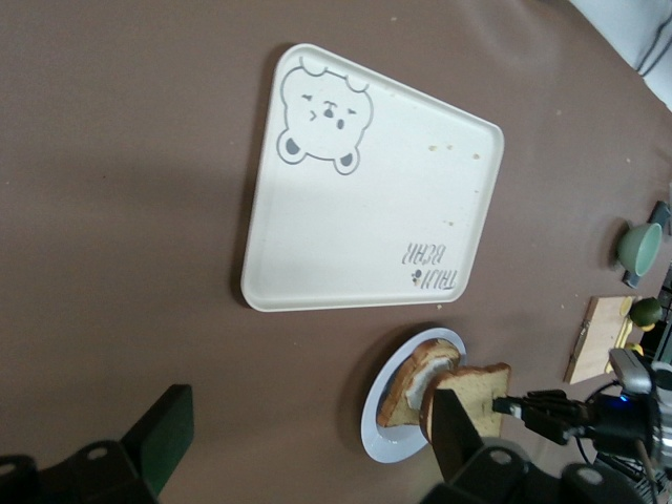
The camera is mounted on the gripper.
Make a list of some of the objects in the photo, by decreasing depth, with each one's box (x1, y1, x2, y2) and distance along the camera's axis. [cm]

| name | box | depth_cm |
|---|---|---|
| green avocado | [629, 297, 663, 328] | 111.5 |
| wooden cutting board | [565, 296, 636, 384] | 106.9 |
| green bowl | [617, 223, 662, 276] | 95.2 |
| white oval plate | [360, 328, 466, 463] | 58.7 |
| white rectangular tray | [242, 44, 504, 311] | 48.0 |

